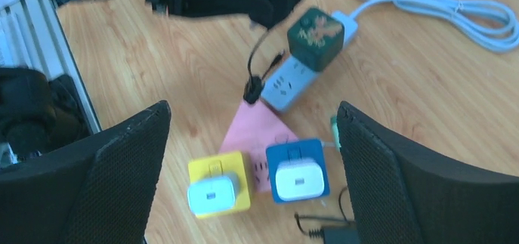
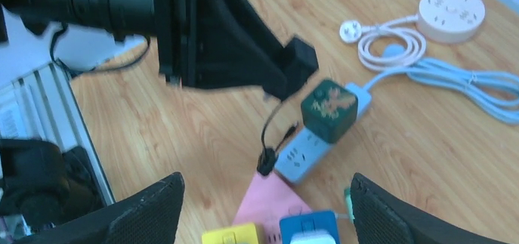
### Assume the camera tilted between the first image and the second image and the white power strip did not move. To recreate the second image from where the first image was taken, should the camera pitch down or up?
Up.

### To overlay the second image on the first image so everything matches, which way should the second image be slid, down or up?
Up.

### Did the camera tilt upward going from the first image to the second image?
Yes.

